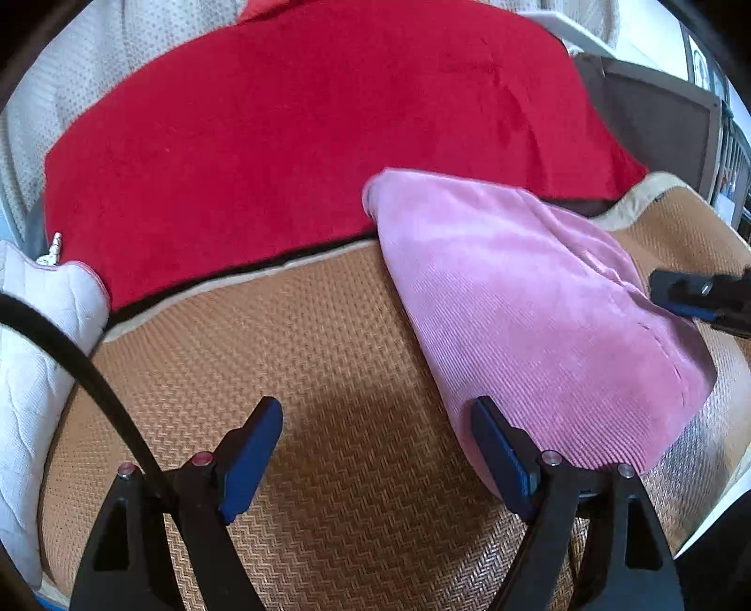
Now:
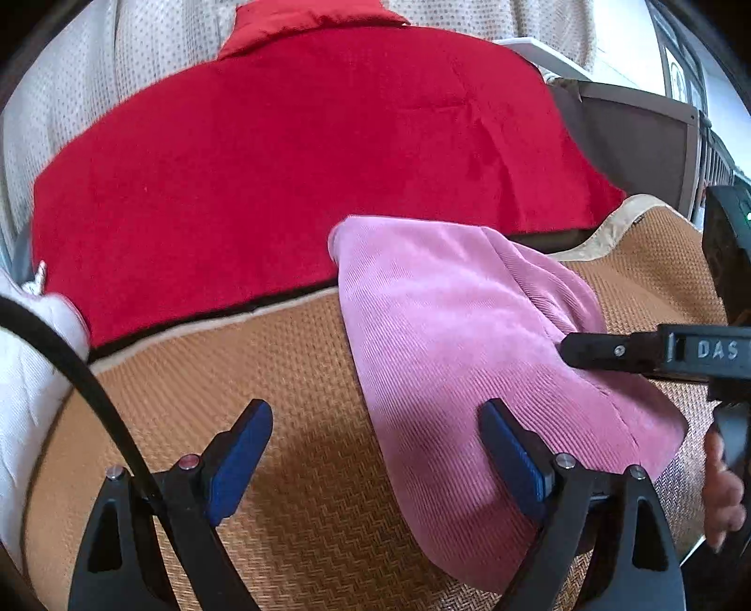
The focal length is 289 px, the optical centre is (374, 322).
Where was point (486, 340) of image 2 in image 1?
[535, 283]
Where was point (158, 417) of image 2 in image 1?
[188, 371]
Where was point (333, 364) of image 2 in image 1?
[374, 312]
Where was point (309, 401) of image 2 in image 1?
[351, 347]
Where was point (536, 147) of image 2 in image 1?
[562, 117]
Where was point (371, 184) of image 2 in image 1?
[402, 142]
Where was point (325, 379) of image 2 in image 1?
[366, 326]
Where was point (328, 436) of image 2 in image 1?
[372, 380]
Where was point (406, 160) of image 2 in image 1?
[436, 121]
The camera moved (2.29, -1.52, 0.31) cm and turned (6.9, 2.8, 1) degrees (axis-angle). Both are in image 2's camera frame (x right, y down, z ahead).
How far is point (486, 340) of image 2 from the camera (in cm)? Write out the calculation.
Match in image 1: (535, 283)
Lens distortion: too large to triangulate
Depth ≈ 14.7 cm
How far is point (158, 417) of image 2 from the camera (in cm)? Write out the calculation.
Match in image 1: (188, 371)
Lens distortion: too large to triangulate
Depth ≈ 21.4 cm
